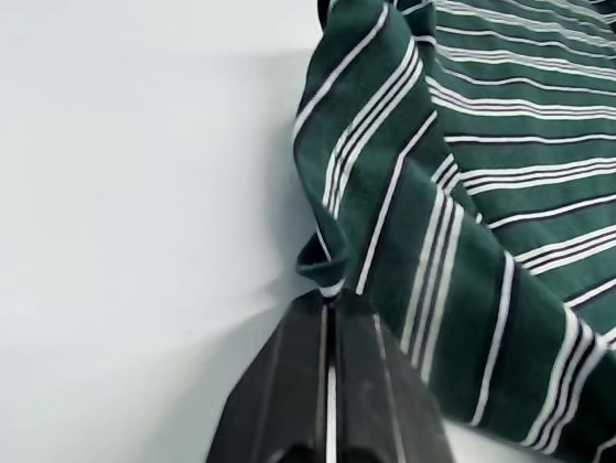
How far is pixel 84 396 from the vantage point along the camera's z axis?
7.6 centimetres

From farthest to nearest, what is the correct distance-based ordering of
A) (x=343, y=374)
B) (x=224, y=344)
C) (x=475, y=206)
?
(x=475, y=206)
(x=224, y=344)
(x=343, y=374)

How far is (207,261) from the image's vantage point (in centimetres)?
10.0

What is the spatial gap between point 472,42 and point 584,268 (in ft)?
0.408

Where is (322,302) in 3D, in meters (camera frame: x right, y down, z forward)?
(0.003, 0.017, 0.078)

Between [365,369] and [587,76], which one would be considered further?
[587,76]

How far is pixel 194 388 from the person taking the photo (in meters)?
0.083

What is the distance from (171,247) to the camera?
0.098 m

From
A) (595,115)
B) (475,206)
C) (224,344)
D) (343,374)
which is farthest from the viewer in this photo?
(595,115)

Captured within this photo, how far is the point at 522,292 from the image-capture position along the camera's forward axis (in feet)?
0.320

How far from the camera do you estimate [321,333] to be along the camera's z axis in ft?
0.224

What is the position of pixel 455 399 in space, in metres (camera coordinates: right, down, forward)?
(0.045, 0.051, 0.095)

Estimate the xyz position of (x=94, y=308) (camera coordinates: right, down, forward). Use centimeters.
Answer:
(-5.4, 1.9, 8.4)

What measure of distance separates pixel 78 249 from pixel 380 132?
0.096m

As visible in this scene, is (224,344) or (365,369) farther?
(224,344)

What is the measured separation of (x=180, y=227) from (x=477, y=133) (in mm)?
125

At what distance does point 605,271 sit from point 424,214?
3.78 inches

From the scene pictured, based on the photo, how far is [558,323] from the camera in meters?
0.094

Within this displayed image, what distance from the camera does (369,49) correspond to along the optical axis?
0.110m

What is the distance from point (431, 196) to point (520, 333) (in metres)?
0.049

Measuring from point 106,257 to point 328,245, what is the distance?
6.0 cm

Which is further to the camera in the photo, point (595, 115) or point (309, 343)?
point (595, 115)

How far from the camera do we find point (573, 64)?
21.3 centimetres
